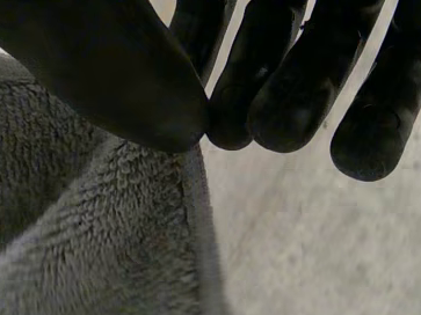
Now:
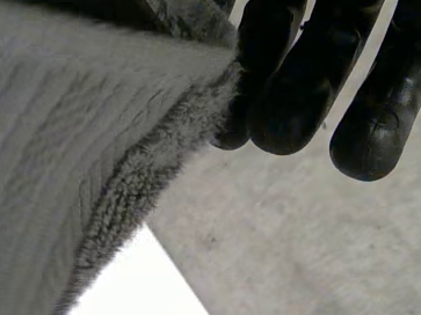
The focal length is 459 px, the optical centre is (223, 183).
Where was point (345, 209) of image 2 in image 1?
out of view
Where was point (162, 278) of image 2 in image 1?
out of view
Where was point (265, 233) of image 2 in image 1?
out of view
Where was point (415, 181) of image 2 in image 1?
out of view
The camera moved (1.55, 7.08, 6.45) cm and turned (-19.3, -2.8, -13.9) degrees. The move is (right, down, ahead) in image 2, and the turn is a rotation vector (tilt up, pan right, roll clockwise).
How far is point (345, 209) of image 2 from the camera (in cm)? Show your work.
In image 1: out of view, so can't triangulate
Estimated depth ~ 63.2 cm
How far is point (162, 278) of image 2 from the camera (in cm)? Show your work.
In image 1: out of view, so can't triangulate
Estimated depth ~ 68.0 cm
